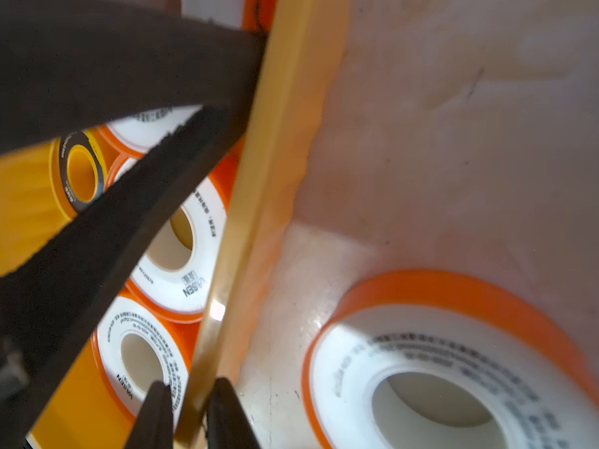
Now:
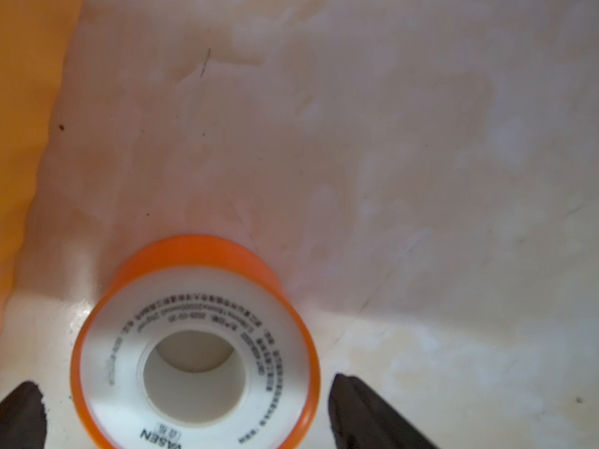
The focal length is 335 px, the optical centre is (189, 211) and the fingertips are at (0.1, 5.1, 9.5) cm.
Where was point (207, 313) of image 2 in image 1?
[455, 363]
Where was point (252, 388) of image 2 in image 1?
out of view
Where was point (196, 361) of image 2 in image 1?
[437, 410]
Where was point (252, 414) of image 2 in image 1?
out of view
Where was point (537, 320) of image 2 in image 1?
out of view
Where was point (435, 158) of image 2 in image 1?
out of view
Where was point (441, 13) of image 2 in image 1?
out of view
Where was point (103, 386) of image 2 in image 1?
[329, 395]
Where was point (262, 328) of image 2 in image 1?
[541, 405]
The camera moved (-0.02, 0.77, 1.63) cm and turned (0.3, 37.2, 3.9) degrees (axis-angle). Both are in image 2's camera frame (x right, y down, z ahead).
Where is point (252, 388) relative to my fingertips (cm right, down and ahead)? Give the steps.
Same point in image 1: out of view, so can't triangulate
Depth ≈ 9.9 cm
Right of the camera ≈ 1.9 cm
Down from the camera ≈ 4.9 cm
From the fingertips = (right, down, depth) - fingertips = (1.9, 4.9, 9.9) - (0.1, 5.1, 9.5) = (1.8, -0.2, 0.4) cm
Between the fingers? yes
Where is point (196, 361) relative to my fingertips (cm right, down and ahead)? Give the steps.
Same point in image 1: (437, 410)
Lens distortion: small
Corrected for the turn = (437, 410) rotated by (-0.3, -37.2, -3.9) degrees = (195, 364)
Shift in y = 364 - 361 = 3 px, too small to triangulate
Depth ≈ 12.3 cm
Right of the camera ≈ 0.3 cm
Down from the camera ≈ 5.2 cm
From the fingertips = (right, down, depth) - fingertips = (0.3, 5.2, 12.3) - (0.1, 5.1, 9.5) = (0.2, 0.1, 2.8) cm
Between the fingers? no
